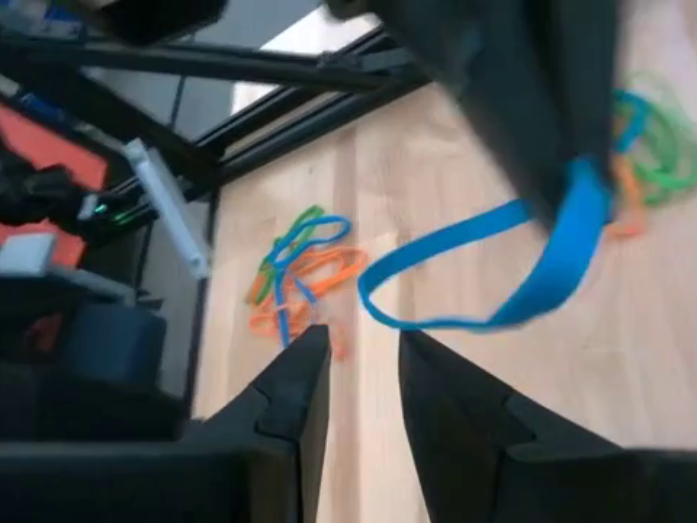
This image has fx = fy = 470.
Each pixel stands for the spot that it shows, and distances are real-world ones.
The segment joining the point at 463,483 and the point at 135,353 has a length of 112.3 centimetres.
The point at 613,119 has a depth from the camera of 8.3 centimetres.
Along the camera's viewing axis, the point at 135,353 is 105.7 centimetres out.
